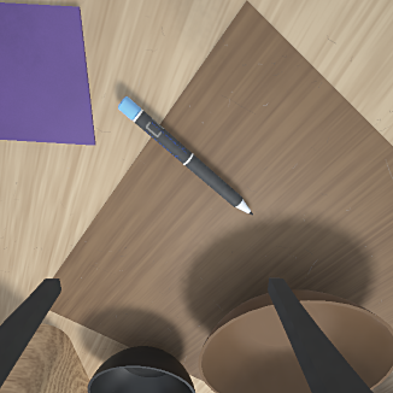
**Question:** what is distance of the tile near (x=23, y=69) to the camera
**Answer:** 0.181 meters

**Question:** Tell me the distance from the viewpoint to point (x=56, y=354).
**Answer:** 0.295 meters

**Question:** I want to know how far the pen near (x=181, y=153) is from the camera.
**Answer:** 0.200 meters

